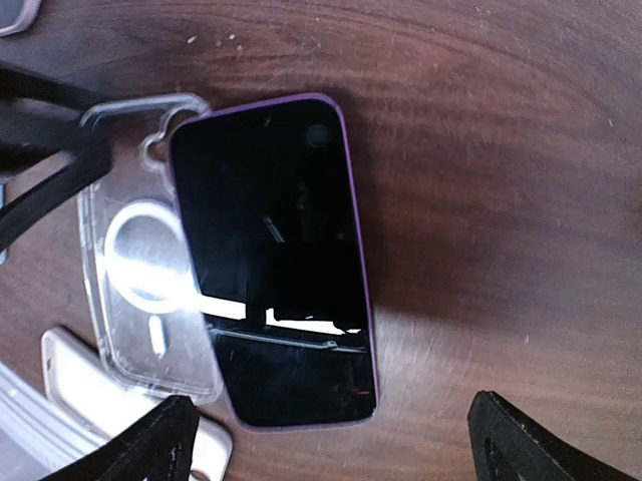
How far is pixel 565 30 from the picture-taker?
0.358 feet

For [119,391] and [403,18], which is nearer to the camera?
[403,18]

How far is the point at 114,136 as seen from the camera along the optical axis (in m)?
0.149

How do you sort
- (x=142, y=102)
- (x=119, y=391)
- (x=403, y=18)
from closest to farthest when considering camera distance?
(x=403, y=18)
(x=142, y=102)
(x=119, y=391)

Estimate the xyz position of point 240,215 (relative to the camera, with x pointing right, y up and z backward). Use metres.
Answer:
(-0.034, 0.009, -0.131)

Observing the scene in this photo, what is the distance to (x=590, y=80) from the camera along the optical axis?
0.365 ft

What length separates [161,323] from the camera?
162 mm

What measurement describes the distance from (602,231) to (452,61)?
103mm

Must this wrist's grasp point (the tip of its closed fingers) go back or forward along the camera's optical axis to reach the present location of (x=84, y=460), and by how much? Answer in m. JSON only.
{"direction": "back", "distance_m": 0.038}

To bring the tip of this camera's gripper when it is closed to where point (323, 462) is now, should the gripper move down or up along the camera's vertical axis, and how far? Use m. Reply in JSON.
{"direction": "down", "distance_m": 0.071}

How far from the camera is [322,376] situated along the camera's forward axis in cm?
14.3

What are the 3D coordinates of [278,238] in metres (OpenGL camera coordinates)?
(-0.018, 0.000, -0.132)

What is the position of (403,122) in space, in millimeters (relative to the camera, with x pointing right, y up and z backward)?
(31, 46, -129)

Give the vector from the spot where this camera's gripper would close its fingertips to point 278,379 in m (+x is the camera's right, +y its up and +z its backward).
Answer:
(-0.023, -0.009, -0.053)

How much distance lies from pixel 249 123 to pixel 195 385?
0.138 metres

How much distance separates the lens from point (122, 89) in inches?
5.69

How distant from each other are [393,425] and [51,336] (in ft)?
0.748

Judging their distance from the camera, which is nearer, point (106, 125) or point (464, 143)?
point (464, 143)

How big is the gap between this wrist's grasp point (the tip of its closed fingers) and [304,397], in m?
0.058

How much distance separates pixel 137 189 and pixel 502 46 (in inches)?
7.19

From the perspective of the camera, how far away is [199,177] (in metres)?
0.129

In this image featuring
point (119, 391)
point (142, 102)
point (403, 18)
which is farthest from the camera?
point (119, 391)

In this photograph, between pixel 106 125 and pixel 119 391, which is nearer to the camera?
pixel 106 125

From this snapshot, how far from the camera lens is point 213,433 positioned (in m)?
0.165

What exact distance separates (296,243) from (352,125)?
0.052 m

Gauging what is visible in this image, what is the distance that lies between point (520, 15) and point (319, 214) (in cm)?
12.8

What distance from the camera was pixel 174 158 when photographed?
5.05 inches
